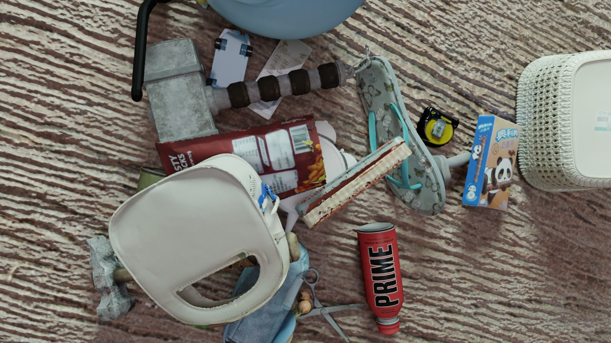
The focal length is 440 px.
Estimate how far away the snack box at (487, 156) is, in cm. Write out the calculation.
Edge pixels: (499, 117), (482, 207)
True size ≈ 15.5 cm
Size in the image = sqrt((499 - 482)^2 + (207 - 117)^2) = 92 px
Distance from the camera = focal length * true size / size in the image = 440 * 15.5 / 92 = 74.1 cm
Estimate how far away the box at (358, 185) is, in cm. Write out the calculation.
Edge pixels: (302, 218), (405, 143)
True size ≈ 18.1 cm
Size in the image = sqrt((405 - 302)^2 + (218 - 143)^2) = 127 px
Distance from the camera = focal length * true size / size in the image = 440 * 18.1 / 127 = 62.7 cm
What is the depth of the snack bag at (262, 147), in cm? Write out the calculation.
Edge pixels: (166, 175), (320, 146)
True size ≈ 21.1 cm
Size in the image = sqrt((320 - 166)^2 + (175 - 146)^2) = 157 px
Distance from the camera = focal length * true size / size in the image = 440 * 21.1 / 157 = 59.1 cm
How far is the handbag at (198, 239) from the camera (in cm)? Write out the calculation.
Edge pixels: (134, 280), (278, 198)
True size ≈ 20.8 cm
Size in the image = sqrt((278 - 134)^2 + (280 - 198)^2) = 166 px
Distance from the camera = focal length * true size / size in the image = 440 * 20.8 / 166 = 55.1 cm
